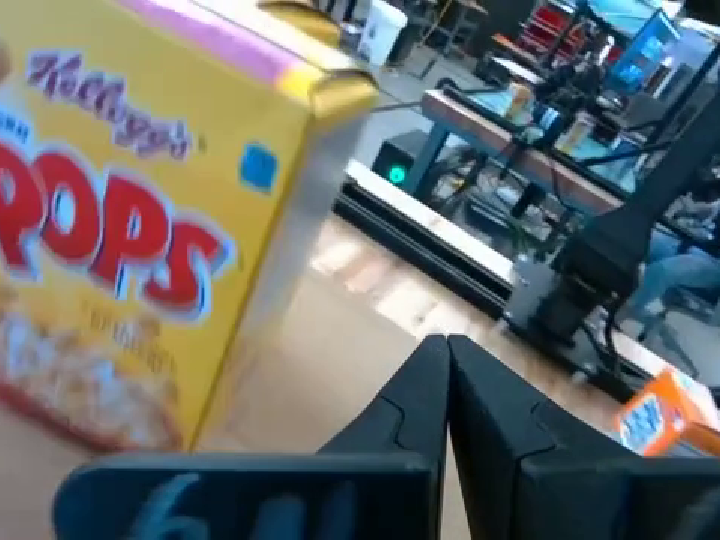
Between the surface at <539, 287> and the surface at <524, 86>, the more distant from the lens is the surface at <524, 86>.
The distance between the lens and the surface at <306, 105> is 9.0 cm.
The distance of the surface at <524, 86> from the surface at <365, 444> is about 197.0 cm.
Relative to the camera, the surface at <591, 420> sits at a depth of 49.8 cm.
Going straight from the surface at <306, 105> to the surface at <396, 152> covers 213.1 cm.
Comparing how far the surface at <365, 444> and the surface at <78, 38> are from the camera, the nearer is the surface at <365, 444>.
